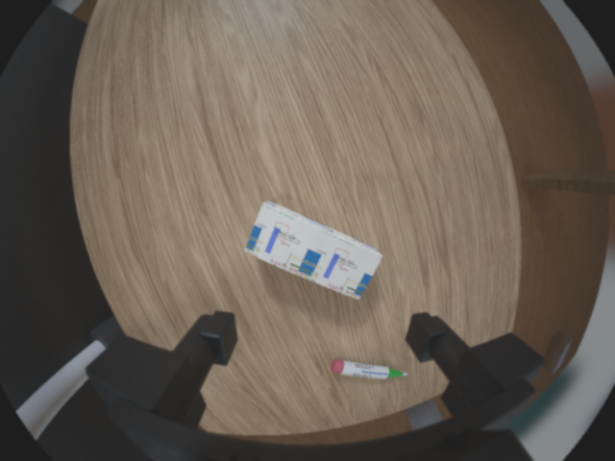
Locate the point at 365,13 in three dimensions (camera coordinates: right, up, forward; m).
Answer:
(0.074, 0.275, 0.163)

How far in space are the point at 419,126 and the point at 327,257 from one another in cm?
17.1

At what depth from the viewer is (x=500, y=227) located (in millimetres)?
205

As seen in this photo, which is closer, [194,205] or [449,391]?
[449,391]

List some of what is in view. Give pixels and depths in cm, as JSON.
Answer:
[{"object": "box", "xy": [312, 251], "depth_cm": 18.1}, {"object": "marker", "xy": [363, 370], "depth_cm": 22.4}]

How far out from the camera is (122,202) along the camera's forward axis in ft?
0.689

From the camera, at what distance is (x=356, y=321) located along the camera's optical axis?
0.228 m

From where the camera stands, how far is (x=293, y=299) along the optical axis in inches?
8.82

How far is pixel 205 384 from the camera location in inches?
10.13

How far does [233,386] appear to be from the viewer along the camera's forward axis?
25.4 cm

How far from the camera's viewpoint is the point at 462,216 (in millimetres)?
205

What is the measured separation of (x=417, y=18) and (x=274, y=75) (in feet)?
0.739

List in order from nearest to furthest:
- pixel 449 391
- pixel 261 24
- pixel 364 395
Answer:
1. pixel 449 391
2. pixel 261 24
3. pixel 364 395

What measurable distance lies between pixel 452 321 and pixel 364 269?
17.9cm

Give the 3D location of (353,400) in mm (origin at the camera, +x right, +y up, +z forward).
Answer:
(71, -267, 255)

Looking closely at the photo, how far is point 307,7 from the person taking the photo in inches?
6.44

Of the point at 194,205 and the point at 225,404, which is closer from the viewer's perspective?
the point at 194,205

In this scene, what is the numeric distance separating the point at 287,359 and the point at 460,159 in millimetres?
324
